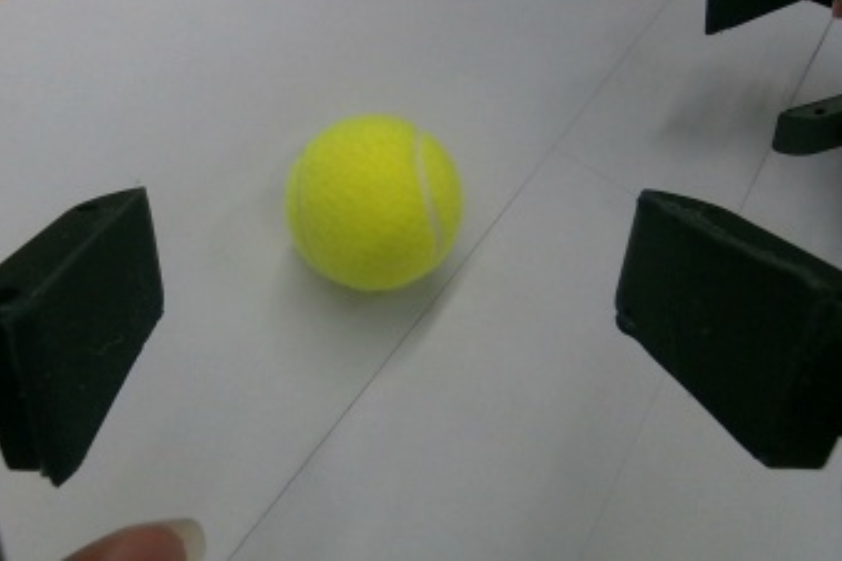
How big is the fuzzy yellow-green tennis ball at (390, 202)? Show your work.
Actual size: about 6.2 cm
Endpoints: (286, 202), (460, 202)
Size in pixels = 460 - 286 = 174 px
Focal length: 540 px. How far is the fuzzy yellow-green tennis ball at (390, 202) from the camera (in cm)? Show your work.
Depth = focal length * actual size / size in pixels = 540 * 6.2 / 174 = 19.2 cm
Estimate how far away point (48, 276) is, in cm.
6.8
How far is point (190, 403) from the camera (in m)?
0.195
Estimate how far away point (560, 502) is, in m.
0.189
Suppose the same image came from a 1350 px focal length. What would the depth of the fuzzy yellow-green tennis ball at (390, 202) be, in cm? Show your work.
Depth = focal length * actual size / size in pixels = 1350 * 6.2 / 174 = 48.1 cm
